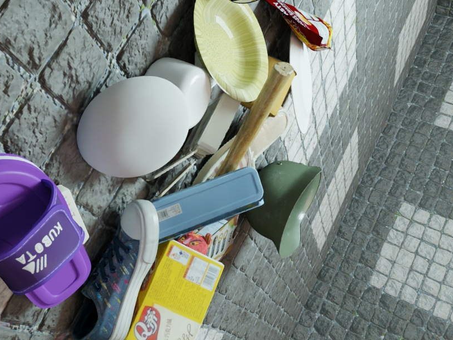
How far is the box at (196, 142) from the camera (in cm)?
80.8
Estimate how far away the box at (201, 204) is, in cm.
86.5
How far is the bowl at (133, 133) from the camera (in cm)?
64.5
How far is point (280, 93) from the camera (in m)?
1.060
